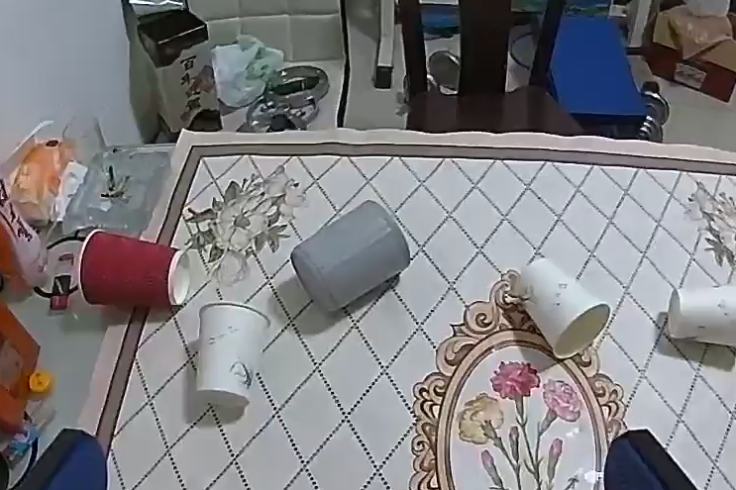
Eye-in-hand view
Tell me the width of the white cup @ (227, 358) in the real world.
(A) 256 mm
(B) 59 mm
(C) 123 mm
B
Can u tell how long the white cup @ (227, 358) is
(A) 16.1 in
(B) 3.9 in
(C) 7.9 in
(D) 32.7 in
B
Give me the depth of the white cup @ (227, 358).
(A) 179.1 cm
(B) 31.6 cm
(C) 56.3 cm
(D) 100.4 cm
C
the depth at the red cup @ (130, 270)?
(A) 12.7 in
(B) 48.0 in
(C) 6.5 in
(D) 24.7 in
D
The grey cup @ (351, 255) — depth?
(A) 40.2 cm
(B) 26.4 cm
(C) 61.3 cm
C
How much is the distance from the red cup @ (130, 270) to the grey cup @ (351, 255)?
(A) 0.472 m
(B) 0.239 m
B
